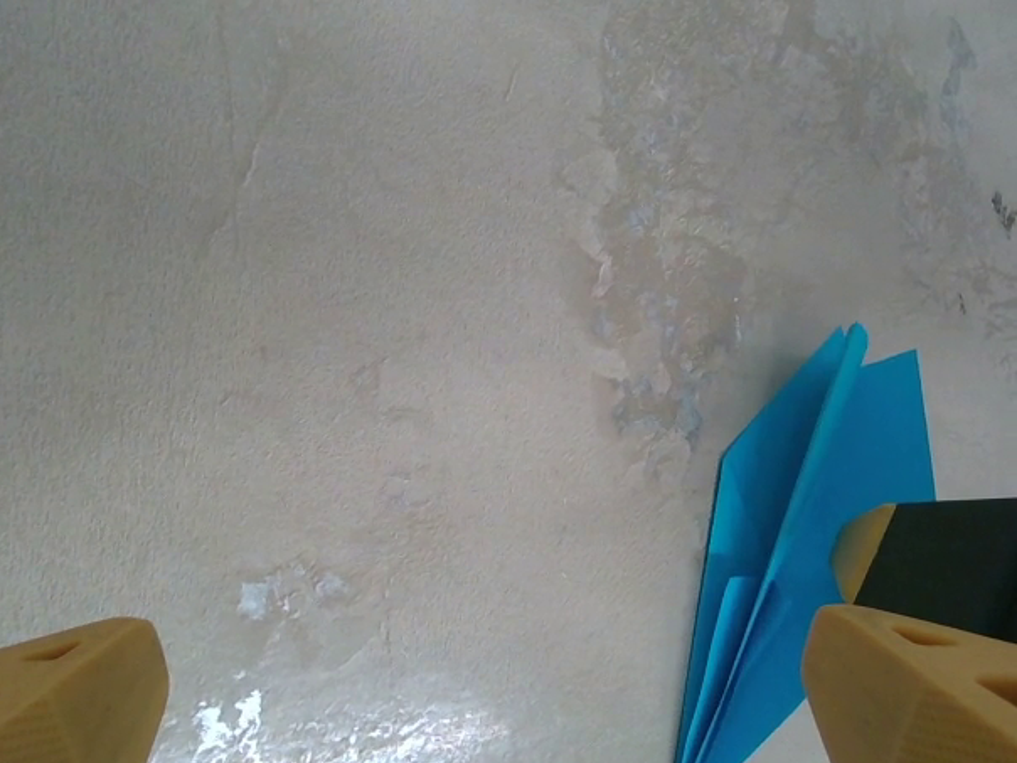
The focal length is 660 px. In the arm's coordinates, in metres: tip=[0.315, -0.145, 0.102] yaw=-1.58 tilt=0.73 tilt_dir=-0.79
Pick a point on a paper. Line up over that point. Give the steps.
Paper: at (835, 447)
Spot straight below the gripper: (298, 545)
Gap right in the image ≈ 0.225 m
Gap up in the image ≈ 0.022 m
Image right, in the arm's axes = (cos(yaw), sin(yaw)) = (cos(-1.58), sin(-1.58)) = (-0.009, -1.000)
Image up, in the arm's axes = (-sin(yaw), cos(yaw)) = (1.000, -0.009)
Move = gap right · image right + gap up · image up = 0.225 · (-0.009, -1.000) + 0.022 · (1.000, -0.009) = (0.020, -0.225) m
Goal = tip + move = (0.315, -0.145) + (0.020, -0.225) = (0.335, -0.370) m
Distance to move = √(0.020² + (-0.225)²) = 0.226 m
Lined up to begin with (within 0.02 m)? 0.226 ≥ 0.02, so no
